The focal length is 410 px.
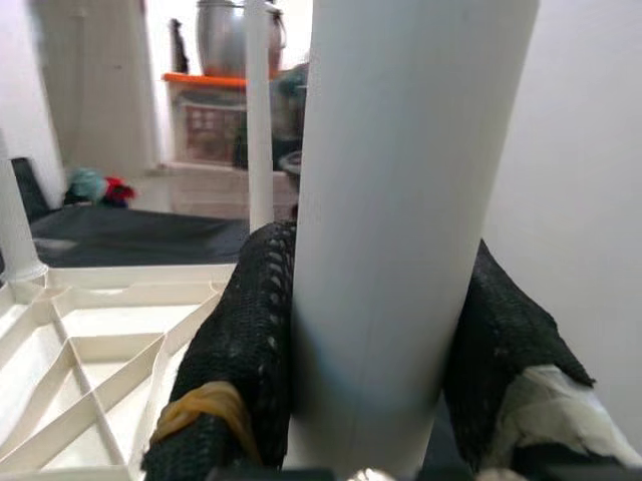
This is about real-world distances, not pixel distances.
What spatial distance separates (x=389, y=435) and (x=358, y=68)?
0.059 meters

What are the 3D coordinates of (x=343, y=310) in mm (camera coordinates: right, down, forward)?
(3, 11, 60)

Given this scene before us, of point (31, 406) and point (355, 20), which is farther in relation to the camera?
point (31, 406)

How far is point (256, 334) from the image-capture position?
0.059 m

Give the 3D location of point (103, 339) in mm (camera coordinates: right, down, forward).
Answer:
(-222, 106, 413)

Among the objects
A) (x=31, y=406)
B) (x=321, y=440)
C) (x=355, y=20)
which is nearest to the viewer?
(x=355, y=20)

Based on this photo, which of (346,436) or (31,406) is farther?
(31,406)

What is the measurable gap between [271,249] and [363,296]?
23mm

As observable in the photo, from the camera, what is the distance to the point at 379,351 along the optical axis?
0.062 m

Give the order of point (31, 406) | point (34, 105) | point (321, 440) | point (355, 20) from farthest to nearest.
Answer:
1. point (34, 105)
2. point (31, 406)
3. point (321, 440)
4. point (355, 20)

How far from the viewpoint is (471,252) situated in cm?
6.1

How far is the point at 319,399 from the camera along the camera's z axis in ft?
0.225

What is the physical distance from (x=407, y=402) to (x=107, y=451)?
341 mm

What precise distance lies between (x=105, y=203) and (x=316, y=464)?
0.967 metres

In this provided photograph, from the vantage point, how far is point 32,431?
0.338 m

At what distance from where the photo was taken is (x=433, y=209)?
5.6 centimetres

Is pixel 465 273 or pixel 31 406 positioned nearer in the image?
pixel 465 273

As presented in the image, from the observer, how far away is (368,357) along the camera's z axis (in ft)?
0.204

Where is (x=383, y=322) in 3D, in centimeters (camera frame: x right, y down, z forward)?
(0.9, 1.3, 6.0)

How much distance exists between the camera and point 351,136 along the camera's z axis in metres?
0.055

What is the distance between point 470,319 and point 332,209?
29 mm

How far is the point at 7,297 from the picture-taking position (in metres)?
0.497
